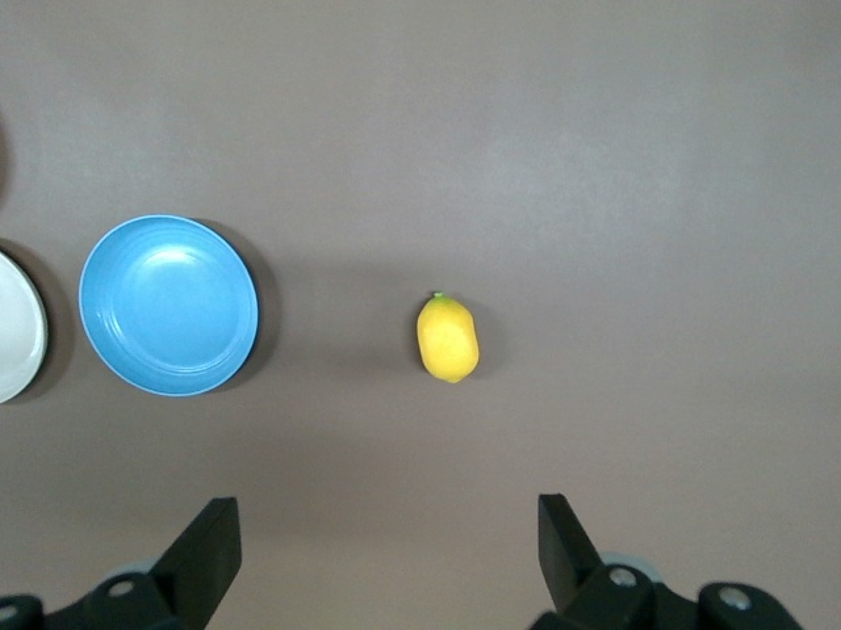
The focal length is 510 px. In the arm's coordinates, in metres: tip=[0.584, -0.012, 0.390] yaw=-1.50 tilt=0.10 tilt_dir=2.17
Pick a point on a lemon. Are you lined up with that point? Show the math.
Lemon: at (448, 341)
Spot straight below the gripper: (438, 321)
Error right in the image ≈ 0.010 m
Error up in the image ≈ -0.020 m
Image right, in the arm's axes = (cos(yaw), sin(yaw)) = (cos(-1.50), sin(-1.50)) = (0.071, -0.997)
Image up, in the arm's axes = (-sin(yaw), cos(yaw)) = (0.997, 0.071)
Move = error right × image right + error up × image up = 0.010 × (0.071, -0.997) + (-0.020) × (0.997, 0.071) = (-0.019, -0.011) m
New position = tip + move = (0.584, -0.012) + (-0.019, -0.011) = (0.565, -0.023) m
Length of the move = √((-0.019)² + (-0.011)²) = 0.022 m
Lined up (within 0.02 m)? 0.022 ≥ 0.02, so no
